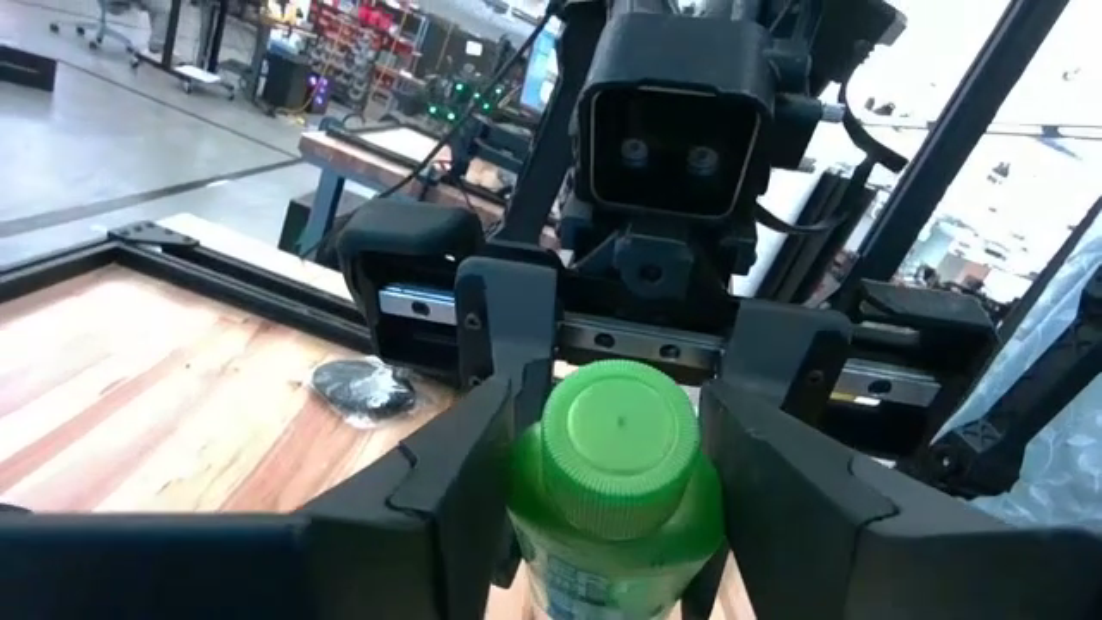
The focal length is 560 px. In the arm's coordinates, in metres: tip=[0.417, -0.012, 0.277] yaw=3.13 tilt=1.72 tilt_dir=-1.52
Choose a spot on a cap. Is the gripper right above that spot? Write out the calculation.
Cap: at (622, 429)
Spot straight below the gripper: (535, 566)
Gap right in the picture: about -0.003 m
Gap up in the picture: about -0.028 m, after correcting for the viewing angle (in raw pixels, the point is above the landing spot)
Picture right, in the arm's axes = (cos(yaw), sin(yaw)) = (cos(3.13), sin(3.13)) = (-1.000, 0.012)
Picture up, in the arm's axes = (-sin(yaw), cos(yaw)) = (-0.012, -1.000)
Move = gap right * picture right + gap up * picture up = -0.003 * (-1.000, 0.012) + (-0.028) * (-0.012, -1.000) = (0.003, 0.028) m
Goal = tip + move = (0.417, -0.012) + (0.003, 0.028) = (0.420, 0.016) m
Distance to move = sqrt(0.003^2 + 0.028^2) = 0.028 m
Lined up (within 0.02 m)? 0.028 >= 0.02, so no
